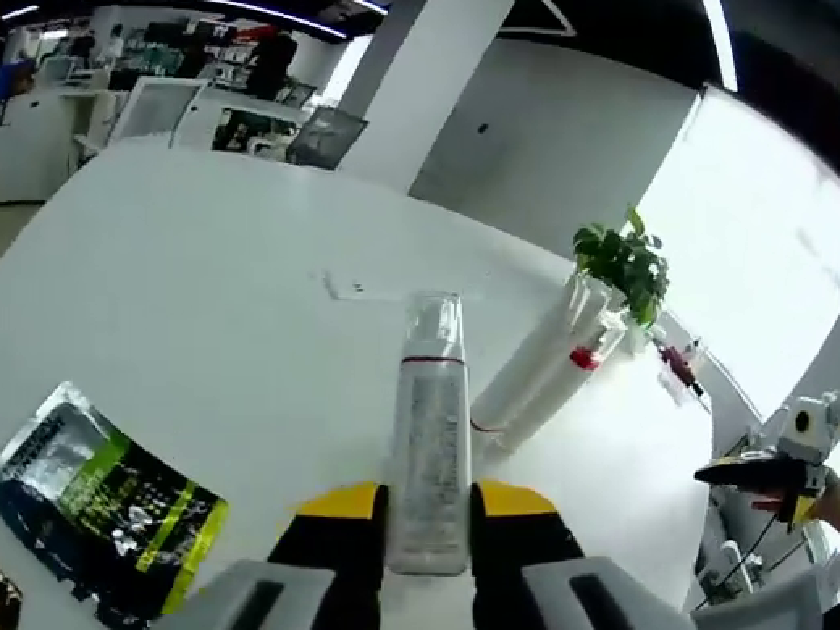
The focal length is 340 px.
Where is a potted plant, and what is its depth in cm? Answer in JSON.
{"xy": [625, 260], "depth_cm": 85.4}
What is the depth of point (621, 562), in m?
0.25
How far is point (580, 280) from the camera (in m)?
0.21
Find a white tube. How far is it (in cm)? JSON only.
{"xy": [428, 516], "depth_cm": 9.5}
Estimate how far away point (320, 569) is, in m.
0.06
